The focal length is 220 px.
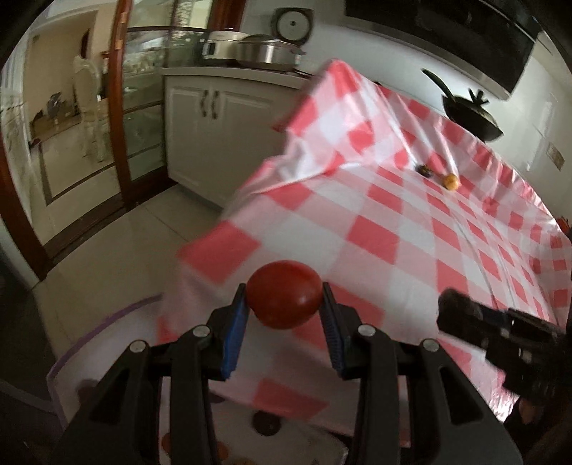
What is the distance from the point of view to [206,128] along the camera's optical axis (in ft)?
2.844

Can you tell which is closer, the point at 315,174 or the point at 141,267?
the point at 315,174

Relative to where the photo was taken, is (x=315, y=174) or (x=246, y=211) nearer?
(x=246, y=211)

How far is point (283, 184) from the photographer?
0.809ft

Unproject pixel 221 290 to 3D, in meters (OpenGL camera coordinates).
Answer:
(-0.044, -0.037, -0.142)

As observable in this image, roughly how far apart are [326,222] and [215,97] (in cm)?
83.5

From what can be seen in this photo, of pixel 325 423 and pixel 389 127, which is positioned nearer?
pixel 325 423

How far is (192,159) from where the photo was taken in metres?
1.031

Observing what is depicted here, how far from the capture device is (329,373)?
122mm

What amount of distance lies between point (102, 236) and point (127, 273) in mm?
346

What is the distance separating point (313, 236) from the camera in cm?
20.1

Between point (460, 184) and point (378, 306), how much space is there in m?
0.551

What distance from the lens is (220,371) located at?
6.3cm

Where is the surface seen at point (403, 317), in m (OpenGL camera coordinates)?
(0.097, -0.067, -0.153)

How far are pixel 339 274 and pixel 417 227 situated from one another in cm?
16.7

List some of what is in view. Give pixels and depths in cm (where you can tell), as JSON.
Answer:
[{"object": "red-and-white checked table", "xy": [411, 229], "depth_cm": 25.2}, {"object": "red tomato", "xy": [285, 294], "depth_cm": 10.1}, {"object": "small dark fruit", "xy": [425, 170], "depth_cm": 45.3}, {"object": "orange fruit", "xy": [450, 181], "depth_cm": 43.5}, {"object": "glass door", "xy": [143, 118]}, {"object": "black pan", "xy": [468, 111]}]

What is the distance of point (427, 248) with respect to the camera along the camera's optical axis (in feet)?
0.752

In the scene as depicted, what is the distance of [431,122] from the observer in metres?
0.421
